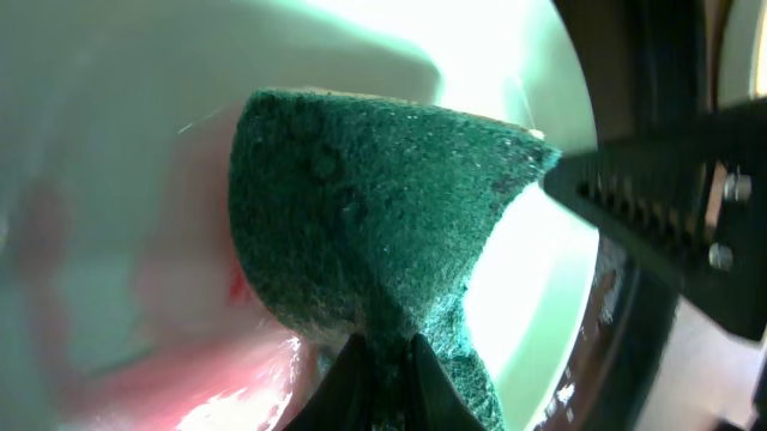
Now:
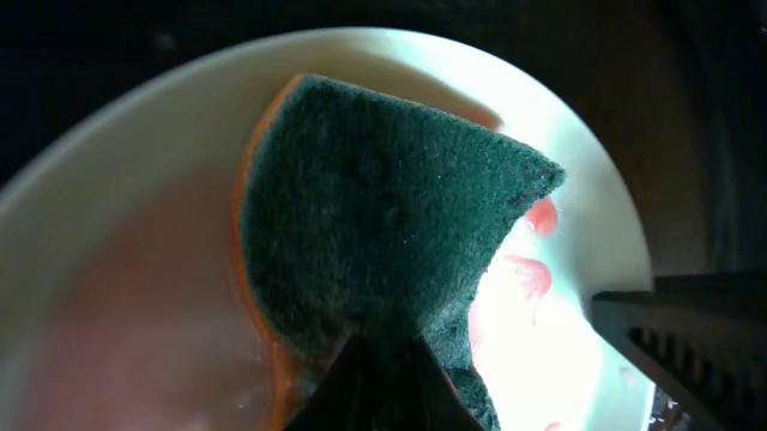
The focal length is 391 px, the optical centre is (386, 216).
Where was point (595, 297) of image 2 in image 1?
[551, 175]
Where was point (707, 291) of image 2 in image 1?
[646, 145]
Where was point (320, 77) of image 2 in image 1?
moved
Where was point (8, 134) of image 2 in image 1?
out of view
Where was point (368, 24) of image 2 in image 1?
out of view
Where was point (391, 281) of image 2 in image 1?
moved
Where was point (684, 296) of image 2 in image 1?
[628, 150]
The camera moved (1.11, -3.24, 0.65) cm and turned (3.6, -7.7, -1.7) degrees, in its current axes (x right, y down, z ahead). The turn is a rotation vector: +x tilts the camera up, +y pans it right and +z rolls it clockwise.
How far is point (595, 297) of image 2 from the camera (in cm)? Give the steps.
In image 1: (551, 175)
Lens distortion: small
Without the rotation = (551, 175) rotated by (-3.6, 7.7, 1.7) degrees = (617, 204)
Disparity in y = 204 - 297 = -93 px
Pixels from centre = 204 - 216 = -12 px
Depth = (focal length * move down - pixels from centre * move ahead) / disparity = (391 * (-3.24) - (-12) * 0.65) / (-93) = (-1266.84 - (-7.8)) / (-93) = -1259.04 / (-93) = 13.5 cm
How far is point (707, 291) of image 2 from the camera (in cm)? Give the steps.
In image 1: (646, 145)
Lens distortion: small
Without the rotation = (646, 145) rotated by (-3.6, 7.7, 1.7) degrees = (729, 173)
Disparity in y = 173 - 291 = -118 px
Pixels from centre = 173 - 216 = -43 px
Depth = (focal length * move down - pixels from centre * move ahead) / disparity = (391 * (-3.24) - (-43) * 0.65) / (-118) = (-1266.84 - (-27.95)) / (-118) = -1238.89 / (-118) = 10.5 cm
